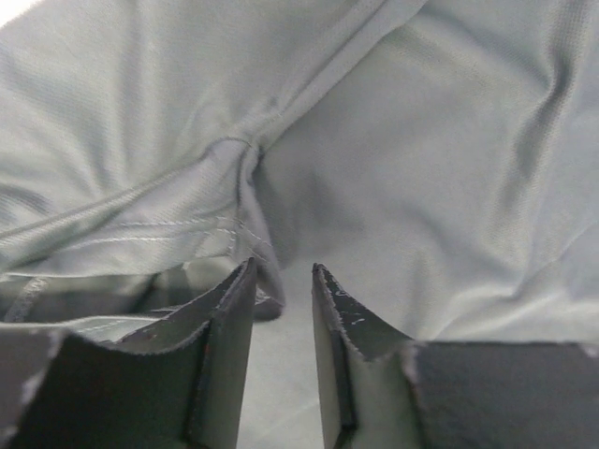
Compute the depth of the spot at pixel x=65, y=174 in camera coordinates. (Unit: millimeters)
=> 151 millimeters
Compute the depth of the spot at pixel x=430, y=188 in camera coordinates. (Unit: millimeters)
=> 181 millimeters
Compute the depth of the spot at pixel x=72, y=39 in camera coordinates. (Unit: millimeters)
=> 137 millimeters
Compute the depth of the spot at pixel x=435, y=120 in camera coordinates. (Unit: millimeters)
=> 170 millimeters
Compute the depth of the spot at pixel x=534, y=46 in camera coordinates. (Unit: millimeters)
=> 166 millimeters
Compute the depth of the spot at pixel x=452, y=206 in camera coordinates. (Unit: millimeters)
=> 185 millimeters
